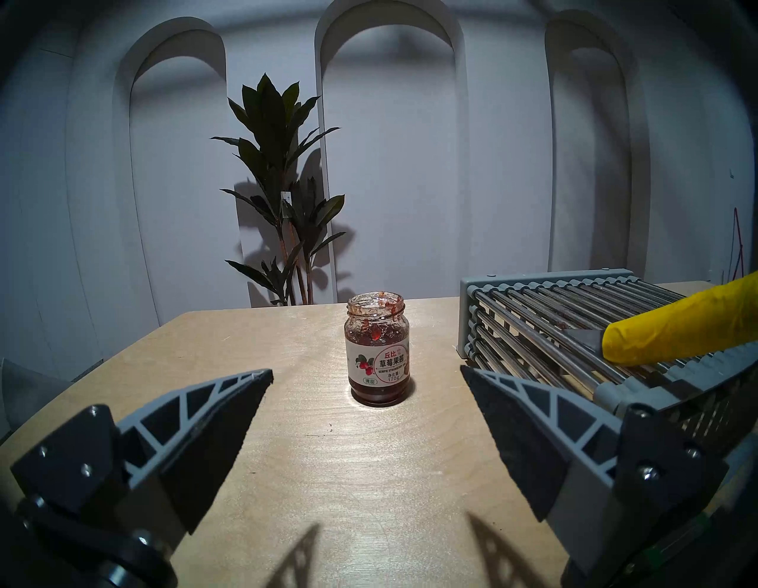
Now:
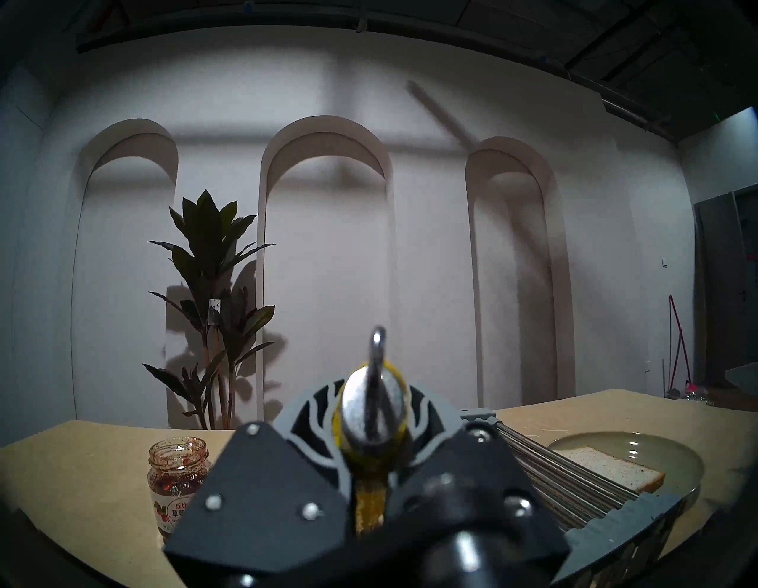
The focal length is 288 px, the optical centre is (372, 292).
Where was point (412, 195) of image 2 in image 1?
[486, 65]
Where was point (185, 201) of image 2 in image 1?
[245, 88]
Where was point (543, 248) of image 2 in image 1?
[625, 135]
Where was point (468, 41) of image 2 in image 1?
out of view
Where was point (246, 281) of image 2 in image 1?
[313, 172]
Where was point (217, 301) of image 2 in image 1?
[287, 194]
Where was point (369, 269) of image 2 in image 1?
[438, 153]
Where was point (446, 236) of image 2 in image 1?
[526, 113]
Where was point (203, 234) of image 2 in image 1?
[268, 123]
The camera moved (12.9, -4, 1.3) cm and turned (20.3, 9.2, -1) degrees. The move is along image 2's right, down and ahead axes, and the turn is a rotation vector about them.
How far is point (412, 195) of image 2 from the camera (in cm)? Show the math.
In image 1: (486, 65)
Lens distortion: too large to triangulate
Depth by eye ≈ 178.1 cm
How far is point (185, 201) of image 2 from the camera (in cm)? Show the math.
In image 1: (245, 88)
Lens distortion: too large to triangulate
Depth by eye ≈ 118.7 cm
